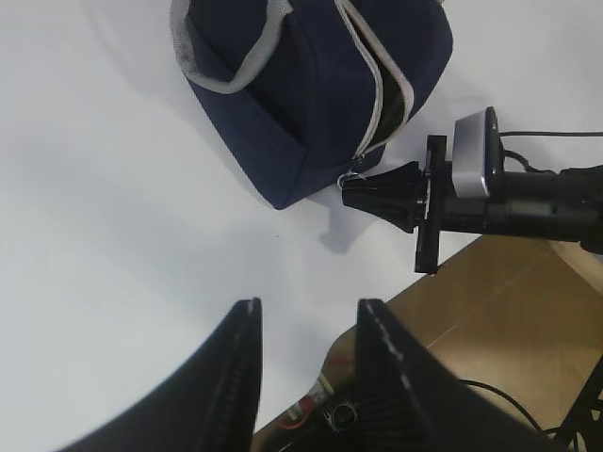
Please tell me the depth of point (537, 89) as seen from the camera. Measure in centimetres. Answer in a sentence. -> I'd say 62.3 cm.
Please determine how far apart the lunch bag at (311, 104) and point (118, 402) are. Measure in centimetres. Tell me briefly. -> Approximately 30.7 cm.
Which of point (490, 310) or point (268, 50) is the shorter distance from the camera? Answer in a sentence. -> Point (268, 50) sits closer.
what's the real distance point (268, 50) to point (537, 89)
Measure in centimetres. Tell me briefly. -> Just about 43.5 cm.
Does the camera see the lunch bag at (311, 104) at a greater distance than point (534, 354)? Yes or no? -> no
